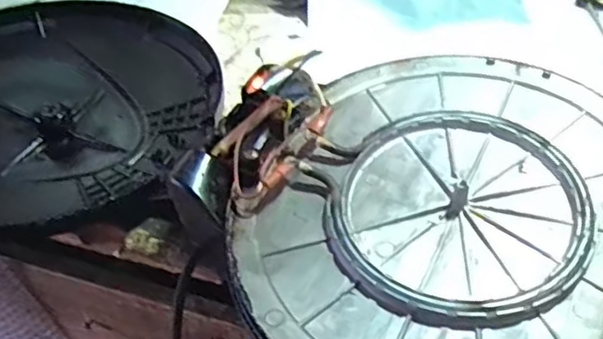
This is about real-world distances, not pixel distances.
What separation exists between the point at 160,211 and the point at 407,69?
0.698 ft

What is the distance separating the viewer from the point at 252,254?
1.171ft

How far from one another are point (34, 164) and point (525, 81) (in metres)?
0.380

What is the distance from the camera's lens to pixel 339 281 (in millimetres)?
340

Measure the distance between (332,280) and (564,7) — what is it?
0.405 meters

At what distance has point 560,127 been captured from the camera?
1.324 ft

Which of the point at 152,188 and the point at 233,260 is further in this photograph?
the point at 152,188

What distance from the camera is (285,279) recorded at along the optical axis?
344 millimetres

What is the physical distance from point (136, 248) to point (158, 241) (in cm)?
1.8

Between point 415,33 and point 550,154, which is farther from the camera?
point 415,33

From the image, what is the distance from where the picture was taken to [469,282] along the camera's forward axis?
32.9cm

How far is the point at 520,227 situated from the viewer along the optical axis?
35.2 cm

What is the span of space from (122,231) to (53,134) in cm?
11.1

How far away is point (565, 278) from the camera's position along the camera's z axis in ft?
1.057

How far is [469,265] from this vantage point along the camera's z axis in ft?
1.108

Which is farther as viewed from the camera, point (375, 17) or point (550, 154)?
point (375, 17)

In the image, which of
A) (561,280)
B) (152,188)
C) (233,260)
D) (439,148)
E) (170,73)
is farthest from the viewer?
(170,73)

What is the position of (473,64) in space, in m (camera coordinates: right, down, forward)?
(0.127, -0.076, 0.453)

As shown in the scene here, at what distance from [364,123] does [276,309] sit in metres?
0.160

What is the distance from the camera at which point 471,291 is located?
1.065 feet

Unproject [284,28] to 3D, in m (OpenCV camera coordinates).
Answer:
(-0.016, -0.144, 0.658)

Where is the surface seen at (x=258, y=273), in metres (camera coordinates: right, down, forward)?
(-0.024, 0.060, 0.349)

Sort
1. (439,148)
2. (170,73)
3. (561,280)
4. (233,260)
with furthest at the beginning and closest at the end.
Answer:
(170,73)
(439,148)
(233,260)
(561,280)
